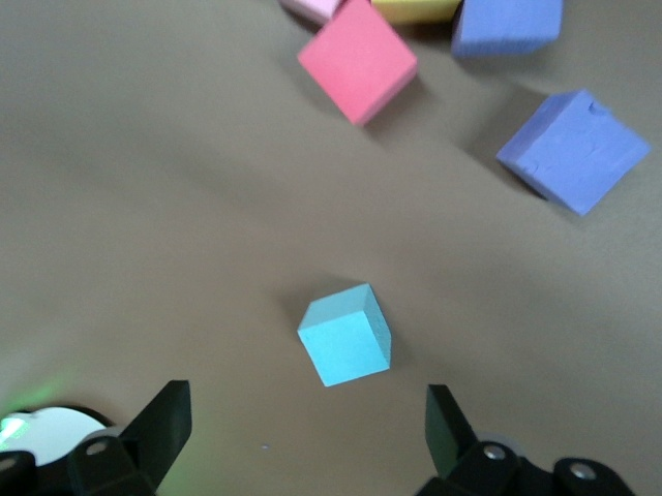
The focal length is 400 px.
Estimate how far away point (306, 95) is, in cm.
33.9
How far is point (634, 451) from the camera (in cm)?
39.3
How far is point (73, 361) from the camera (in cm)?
46.3
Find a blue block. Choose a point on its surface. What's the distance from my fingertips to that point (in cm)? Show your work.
Where the fingertips would meet: pixel (309, 403), depth ≈ 16.4 cm
Blue block: pixel (345, 337), depth ≈ 33.6 cm
Ahead = object depth - fingertip depth = 33.6 - 16.4 = 17.2 cm
Right of the fingertips ≈ 2.0 cm
Down from the fingertips ≈ 0.9 cm
Distance = √(ahead² + right² + down²) = √(17.2² + 2.0² + 0.9²) = 17.3 cm
